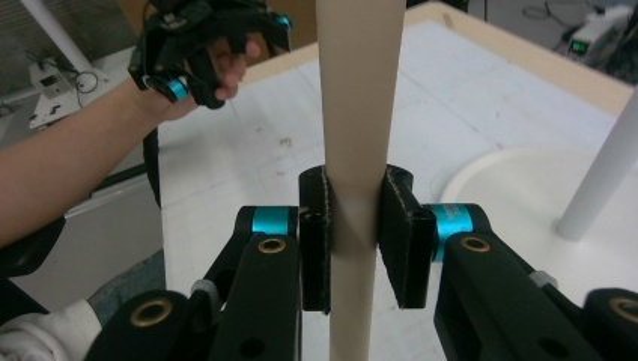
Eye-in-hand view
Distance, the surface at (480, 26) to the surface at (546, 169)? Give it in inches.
15.5 inches
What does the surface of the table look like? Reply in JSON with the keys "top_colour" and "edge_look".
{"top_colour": "white", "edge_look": "light wood"}
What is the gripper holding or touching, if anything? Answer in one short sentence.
The gripper is holding an upright beige pole between its two black jaws.
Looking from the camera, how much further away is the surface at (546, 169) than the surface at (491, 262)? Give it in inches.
10.0 inches
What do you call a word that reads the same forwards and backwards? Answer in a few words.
A palindrome
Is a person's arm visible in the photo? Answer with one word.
Yes
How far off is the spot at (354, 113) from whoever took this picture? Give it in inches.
3.0 inches
